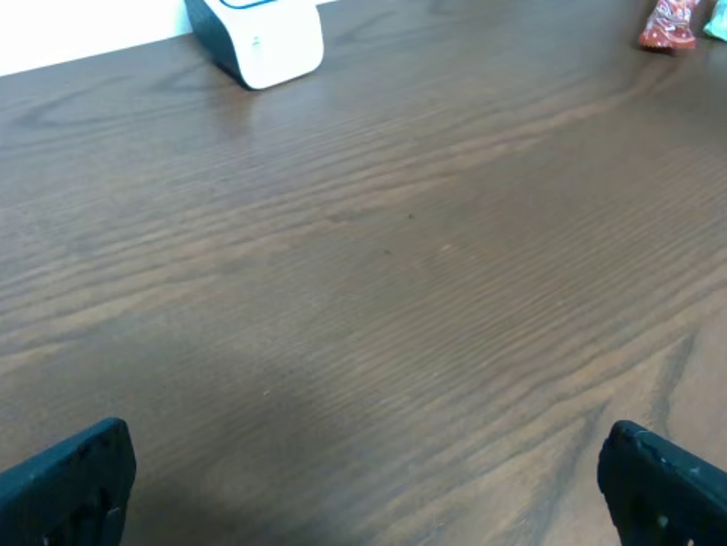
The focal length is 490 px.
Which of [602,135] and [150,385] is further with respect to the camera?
[602,135]

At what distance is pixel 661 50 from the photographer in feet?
1.730

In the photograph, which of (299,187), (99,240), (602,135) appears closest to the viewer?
(99,240)

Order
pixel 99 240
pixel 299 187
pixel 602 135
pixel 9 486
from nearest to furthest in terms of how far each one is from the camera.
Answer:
pixel 9 486
pixel 99 240
pixel 299 187
pixel 602 135

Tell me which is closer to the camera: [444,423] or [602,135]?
[444,423]

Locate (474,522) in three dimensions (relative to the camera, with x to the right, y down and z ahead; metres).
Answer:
(0.047, 0.106, 0.207)

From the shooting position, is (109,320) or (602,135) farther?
(602,135)

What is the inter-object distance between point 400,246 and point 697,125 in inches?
12.23

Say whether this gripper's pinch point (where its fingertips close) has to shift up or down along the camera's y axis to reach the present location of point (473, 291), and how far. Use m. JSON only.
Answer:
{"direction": "up", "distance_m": 0.023}

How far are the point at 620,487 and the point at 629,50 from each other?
57.1 centimetres

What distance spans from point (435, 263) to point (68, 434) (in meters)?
0.215

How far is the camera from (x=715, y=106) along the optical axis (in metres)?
0.449

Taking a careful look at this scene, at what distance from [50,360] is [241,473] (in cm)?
12.2

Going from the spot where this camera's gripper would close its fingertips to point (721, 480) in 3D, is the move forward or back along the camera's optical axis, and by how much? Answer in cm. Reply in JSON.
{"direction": "back", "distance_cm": 2.7}

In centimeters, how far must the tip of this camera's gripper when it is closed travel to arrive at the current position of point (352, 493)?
13.4

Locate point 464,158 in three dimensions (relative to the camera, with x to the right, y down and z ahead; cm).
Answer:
(7.8, -8.9, 38.2)

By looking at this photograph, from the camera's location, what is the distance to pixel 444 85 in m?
0.460

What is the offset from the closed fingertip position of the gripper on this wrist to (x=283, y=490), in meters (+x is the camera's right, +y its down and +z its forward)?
(-0.034, 0.061, 0.119)

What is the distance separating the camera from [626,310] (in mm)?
286

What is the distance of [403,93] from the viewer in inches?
17.68

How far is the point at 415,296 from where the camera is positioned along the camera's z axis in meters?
0.289

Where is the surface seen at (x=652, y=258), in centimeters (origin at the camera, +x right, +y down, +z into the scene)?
(18.6, -0.9, 31.6)

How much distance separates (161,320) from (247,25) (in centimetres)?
26.8

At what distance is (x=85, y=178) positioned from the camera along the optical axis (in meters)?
0.356

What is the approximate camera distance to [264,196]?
1.136 feet

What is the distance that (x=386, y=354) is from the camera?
0.262 meters

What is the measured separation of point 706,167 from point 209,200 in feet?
1.250
